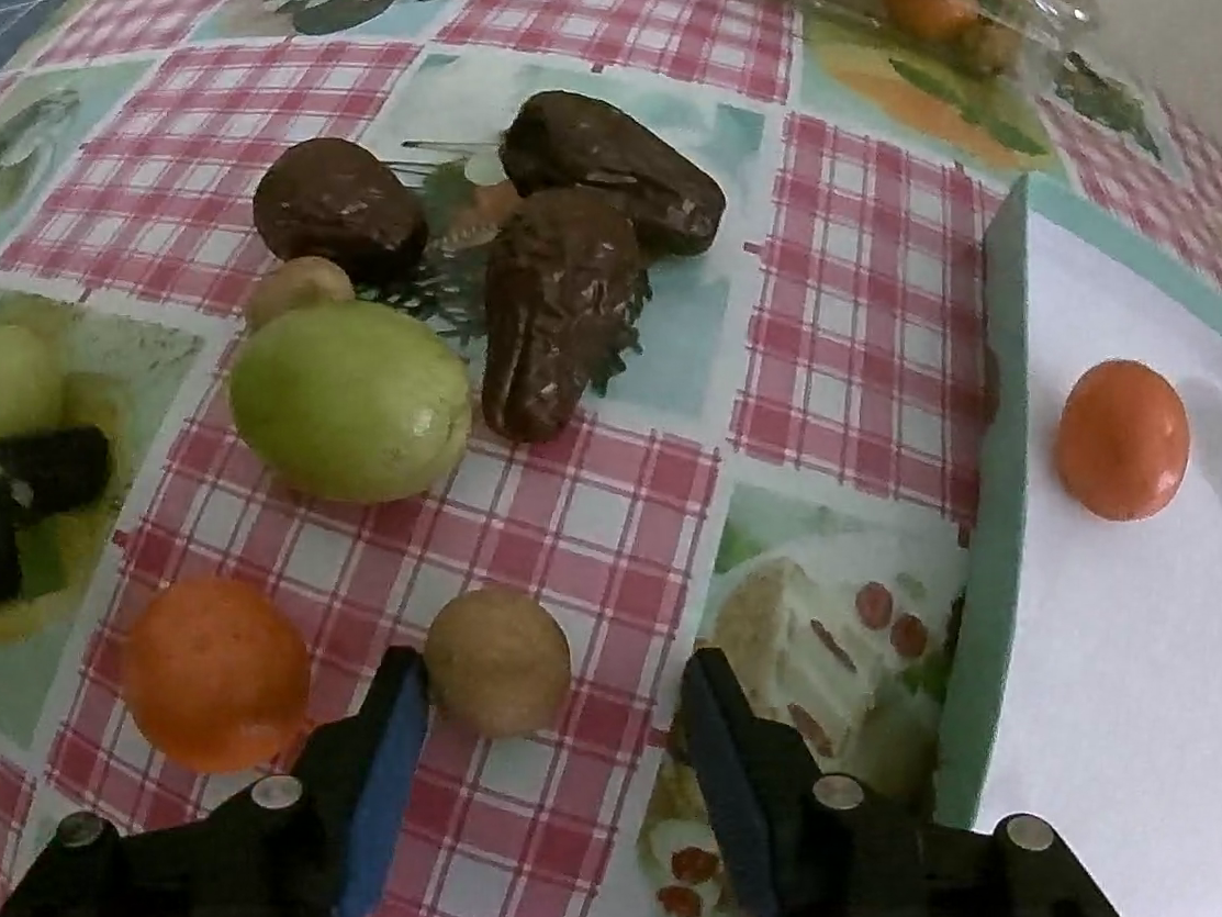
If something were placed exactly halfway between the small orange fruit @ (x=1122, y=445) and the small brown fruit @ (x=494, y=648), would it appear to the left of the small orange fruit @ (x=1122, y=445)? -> Yes
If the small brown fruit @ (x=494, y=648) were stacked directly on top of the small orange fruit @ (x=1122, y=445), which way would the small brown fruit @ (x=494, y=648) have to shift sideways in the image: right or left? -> Right
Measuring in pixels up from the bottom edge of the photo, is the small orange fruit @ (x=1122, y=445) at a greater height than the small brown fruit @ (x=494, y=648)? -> Yes
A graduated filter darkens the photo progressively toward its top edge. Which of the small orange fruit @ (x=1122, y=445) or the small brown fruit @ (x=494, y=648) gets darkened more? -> The small orange fruit
